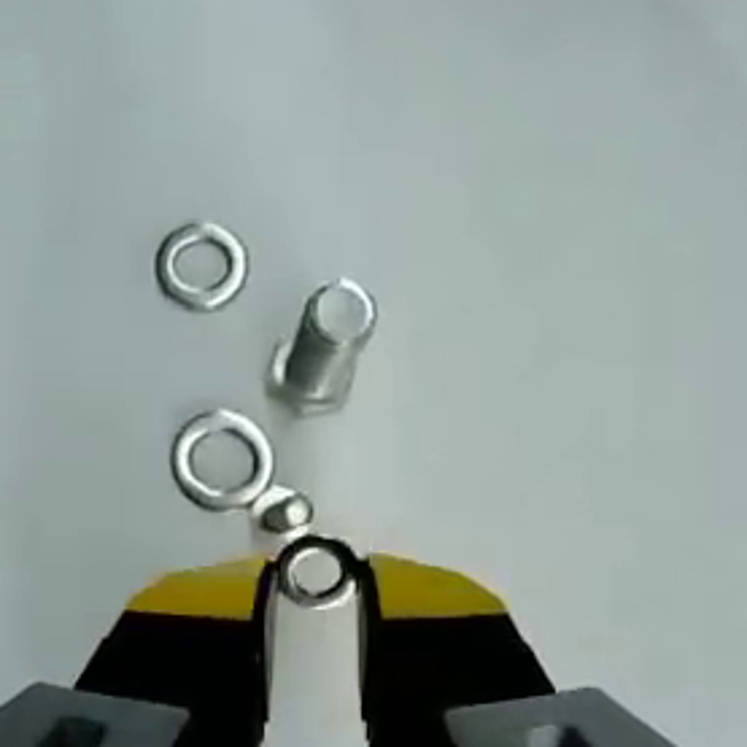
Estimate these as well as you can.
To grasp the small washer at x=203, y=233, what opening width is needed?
3.5 cm
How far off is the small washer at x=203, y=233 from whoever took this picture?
22.9 cm
